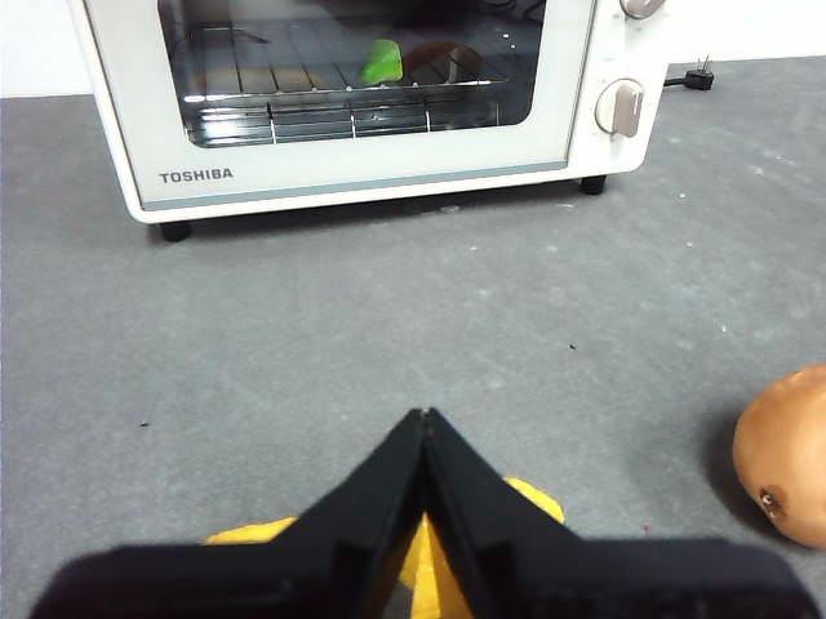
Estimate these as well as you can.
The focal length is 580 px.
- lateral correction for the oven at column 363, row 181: left 4 centimeters
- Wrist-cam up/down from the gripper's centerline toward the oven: up
